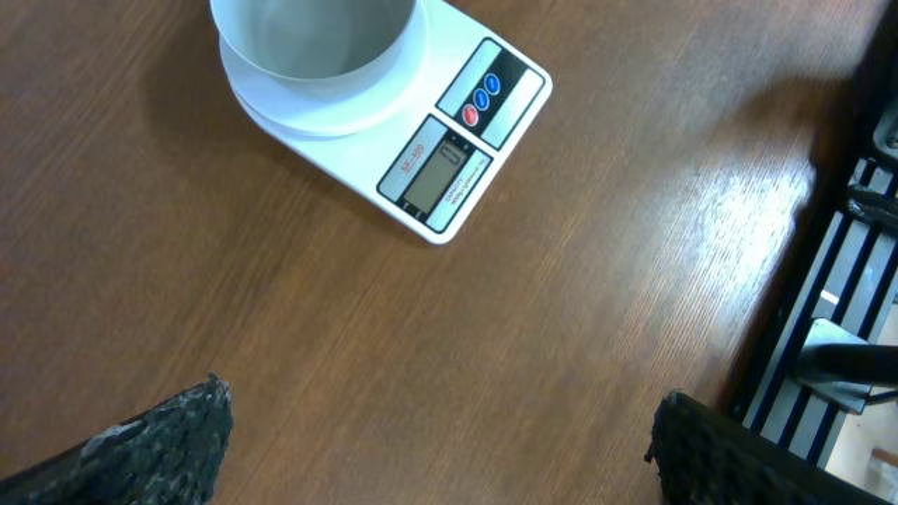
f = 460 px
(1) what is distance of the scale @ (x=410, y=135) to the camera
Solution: 31.6 cm.
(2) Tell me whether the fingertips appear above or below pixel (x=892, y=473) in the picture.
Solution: Above.
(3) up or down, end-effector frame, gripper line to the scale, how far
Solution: Up 0.6 cm.
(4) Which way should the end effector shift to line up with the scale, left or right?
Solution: Left.
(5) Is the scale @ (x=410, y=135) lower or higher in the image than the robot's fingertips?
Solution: Higher.
